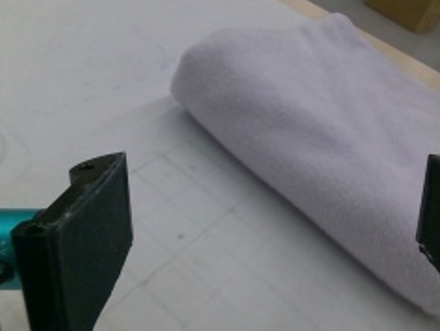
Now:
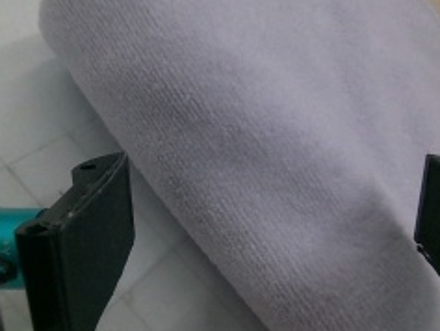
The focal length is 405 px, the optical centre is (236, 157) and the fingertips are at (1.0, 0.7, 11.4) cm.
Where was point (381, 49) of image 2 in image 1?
[355, 83]
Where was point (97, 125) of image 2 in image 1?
[202, 136]
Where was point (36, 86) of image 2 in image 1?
[168, 120]
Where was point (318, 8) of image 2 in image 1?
[313, 64]
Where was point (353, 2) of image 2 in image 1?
[333, 60]
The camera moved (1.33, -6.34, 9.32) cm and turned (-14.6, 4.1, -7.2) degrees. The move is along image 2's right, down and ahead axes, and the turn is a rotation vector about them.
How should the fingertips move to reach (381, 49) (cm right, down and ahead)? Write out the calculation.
Match in image 1: (355, 83)
Lens distortion: small
Corrected for the turn = (355, 83) rotated by (14.6, -4.1, 7.2) degrees = (348, -13)
Disparity in y = -13 − 49 = -62 px
Pixels from centre = -13 − 157 = -170 px
Depth = (focal length × move down − pixels from centre × move ahead) / disparity = (405 × (-6.34) − (-170) × 9.32) / (-62) = (-2567.7 − (-1584.4)) / (-62) = -983.3 / (-62) = 15.9 cm
Right of the camera = (x − centre x) × depth / focal length = (381 − 236) × 15.9 / 405 = 5.7 cm
Down from the camera = (y − centre y) × depth / focal length = (49 − 157) × 15.9 / 405 = -4.2 cm
From the fingertips = (right, down, depth) − fingertips = (5.7, -4.2, 15.9) − (1.0, 0.7, 11.4) = (4.7, -4.9, 4.5) cm
Between the fingers? no
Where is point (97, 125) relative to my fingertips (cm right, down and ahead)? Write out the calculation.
Match in image 1: (202, 136)
Lens distortion: small
Corrected for the turn = (202, 136) rotated by (14.6, -4.1, 7.2) degrees = (180, 22)
Disparity in y = 22 − 125 = -103 px
Pixels from centre = 22 − 157 = -135 px
Depth = (focal length × move down − pixels from centre × move ahead) / disparity = (405 × (-6.34) − (-135) × 9.32) / (-103) = (-2567.7 − (-1258.2)) / (-103) = -1309.5 / (-103) = 12.7 cm
Right of the camera = (x − centre x) × depth / focal length = (97 − 236) × 12.7 / 405 = -4.4 cm
Down from the camera = (y − centre y) × depth / focal length = (125 − 157) × 12.7 / 405 = -1.0 cm
From the fingertips = (right, down, depth) − fingertips = (-4.4, -1.0, 12.7) − (1.0, 0.7, 11.4) = (-5.4, -1.7, 1.3) cm
Between the fingers? no
